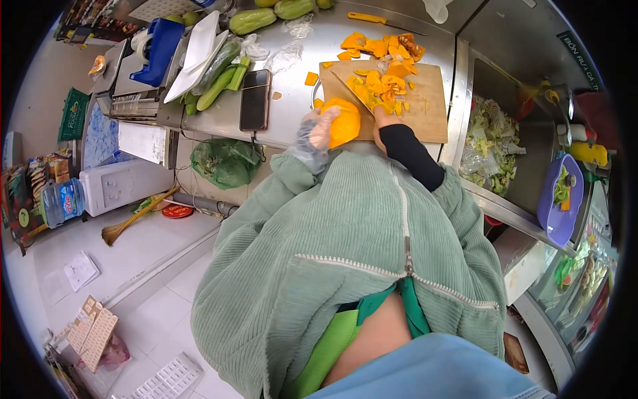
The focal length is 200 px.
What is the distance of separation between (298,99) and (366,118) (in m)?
0.170

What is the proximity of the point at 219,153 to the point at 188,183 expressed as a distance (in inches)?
25.63

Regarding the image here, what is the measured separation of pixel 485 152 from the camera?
560 mm

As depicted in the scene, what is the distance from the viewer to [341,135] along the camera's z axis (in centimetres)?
37.4

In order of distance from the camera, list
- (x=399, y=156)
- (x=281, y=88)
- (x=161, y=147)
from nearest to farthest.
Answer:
(x=399, y=156), (x=281, y=88), (x=161, y=147)

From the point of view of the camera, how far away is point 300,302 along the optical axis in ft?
0.375

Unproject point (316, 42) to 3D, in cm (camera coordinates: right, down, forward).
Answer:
(0.8, -40.4, 40.5)

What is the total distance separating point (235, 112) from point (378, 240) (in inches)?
19.11

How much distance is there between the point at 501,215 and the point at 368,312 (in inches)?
23.39

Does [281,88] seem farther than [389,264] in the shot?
Yes

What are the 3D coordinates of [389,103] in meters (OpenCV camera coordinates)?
(0.166, -0.212, 0.387)

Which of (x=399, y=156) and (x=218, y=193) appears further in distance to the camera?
(x=218, y=193)

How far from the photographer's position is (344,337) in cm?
13.4

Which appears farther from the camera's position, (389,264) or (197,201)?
(197,201)

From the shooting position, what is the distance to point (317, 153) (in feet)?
1.181

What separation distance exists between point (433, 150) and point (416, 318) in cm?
40.5

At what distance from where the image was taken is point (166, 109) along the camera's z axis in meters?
0.446

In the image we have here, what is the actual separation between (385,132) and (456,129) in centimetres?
23.1

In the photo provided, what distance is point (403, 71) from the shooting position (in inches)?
13.50

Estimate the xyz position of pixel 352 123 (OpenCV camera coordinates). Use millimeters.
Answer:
(78, -153, 377)

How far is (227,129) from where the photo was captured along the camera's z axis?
1.654 feet

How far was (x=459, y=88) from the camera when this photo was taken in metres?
0.364

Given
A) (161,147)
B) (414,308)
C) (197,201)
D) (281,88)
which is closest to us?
(414,308)
